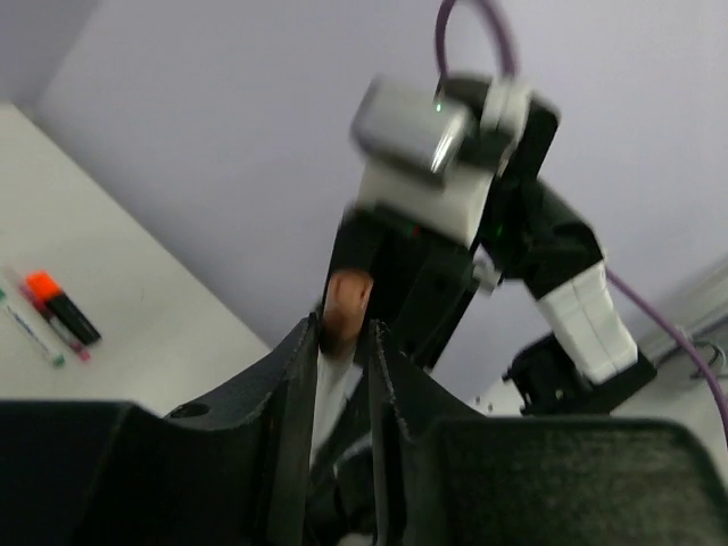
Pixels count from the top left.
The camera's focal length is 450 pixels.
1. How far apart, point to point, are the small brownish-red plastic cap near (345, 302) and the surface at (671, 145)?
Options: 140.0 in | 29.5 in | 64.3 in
29.5 in
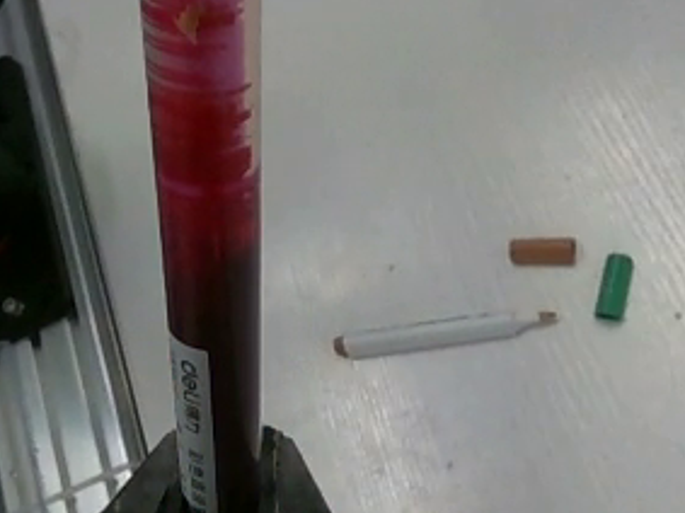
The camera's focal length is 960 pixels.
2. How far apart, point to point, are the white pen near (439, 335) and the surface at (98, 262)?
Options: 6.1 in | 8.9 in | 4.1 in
8.9 in
